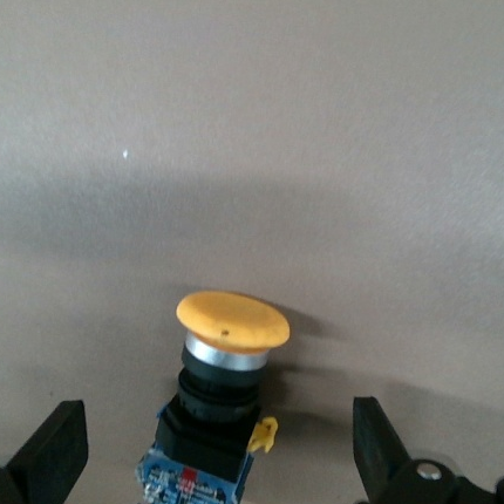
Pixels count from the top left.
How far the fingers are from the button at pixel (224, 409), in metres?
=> 0.015 m
